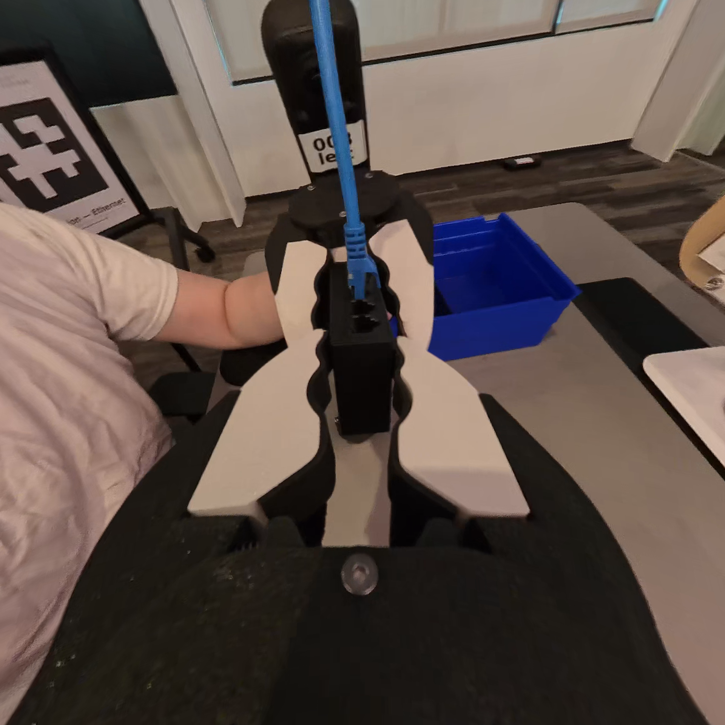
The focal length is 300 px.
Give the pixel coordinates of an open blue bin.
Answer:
[510,298]

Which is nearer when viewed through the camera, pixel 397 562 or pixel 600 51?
pixel 397 562

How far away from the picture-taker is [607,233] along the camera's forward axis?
59.4cm

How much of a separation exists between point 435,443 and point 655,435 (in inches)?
16.35

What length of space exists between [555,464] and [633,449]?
0.374 meters

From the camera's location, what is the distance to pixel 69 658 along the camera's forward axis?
4.3 cm

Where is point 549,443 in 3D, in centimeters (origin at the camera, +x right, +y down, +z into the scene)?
(21.5, 9.3, 35.0)

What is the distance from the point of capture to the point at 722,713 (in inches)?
8.55

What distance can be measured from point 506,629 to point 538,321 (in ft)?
1.348

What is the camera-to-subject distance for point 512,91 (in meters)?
2.296

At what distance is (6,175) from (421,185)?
261.3cm

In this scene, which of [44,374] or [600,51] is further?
[600,51]

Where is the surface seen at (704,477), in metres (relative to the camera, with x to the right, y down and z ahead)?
(0.350, 0.118, 0.312)

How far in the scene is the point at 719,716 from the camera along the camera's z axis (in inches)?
8.51

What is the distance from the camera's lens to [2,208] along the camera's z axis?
0.286 metres

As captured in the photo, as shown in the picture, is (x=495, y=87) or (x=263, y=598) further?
(x=495, y=87)

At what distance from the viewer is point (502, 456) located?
0.073 meters

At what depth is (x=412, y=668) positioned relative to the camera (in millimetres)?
40
